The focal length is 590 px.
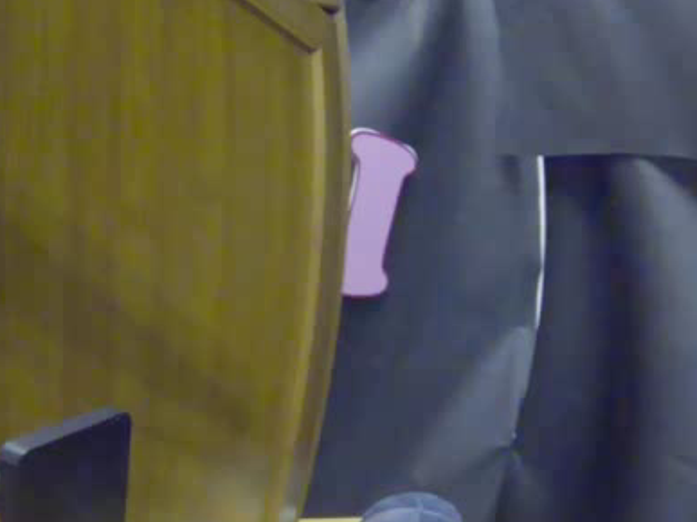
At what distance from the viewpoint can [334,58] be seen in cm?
32.8

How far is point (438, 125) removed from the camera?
1.01m

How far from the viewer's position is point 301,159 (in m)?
0.31

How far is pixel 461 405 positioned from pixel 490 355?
0.12 metres

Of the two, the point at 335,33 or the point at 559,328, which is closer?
the point at 335,33

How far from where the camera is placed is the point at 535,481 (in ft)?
3.11

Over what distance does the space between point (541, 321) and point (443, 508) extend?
2.093 feet

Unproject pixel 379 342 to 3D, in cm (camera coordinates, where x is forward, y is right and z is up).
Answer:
(96.8, 5.3, -15.0)

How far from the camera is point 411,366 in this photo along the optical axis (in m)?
0.99

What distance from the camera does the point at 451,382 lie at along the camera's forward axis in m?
1.02

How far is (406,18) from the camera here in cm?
100.1

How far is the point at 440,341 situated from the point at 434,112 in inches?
17.55

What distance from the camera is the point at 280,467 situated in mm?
324

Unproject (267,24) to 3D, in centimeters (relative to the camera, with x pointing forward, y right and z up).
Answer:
(26.8, -2.5, 13.4)

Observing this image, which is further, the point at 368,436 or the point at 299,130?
the point at 368,436

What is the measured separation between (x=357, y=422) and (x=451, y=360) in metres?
0.21

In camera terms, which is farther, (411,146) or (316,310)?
(411,146)

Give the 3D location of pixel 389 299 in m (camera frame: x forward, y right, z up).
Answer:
(0.972, 0.070, -0.069)

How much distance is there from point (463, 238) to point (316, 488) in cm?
56.0

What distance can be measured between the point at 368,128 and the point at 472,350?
1.496ft

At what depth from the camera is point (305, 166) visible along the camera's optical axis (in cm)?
31.1
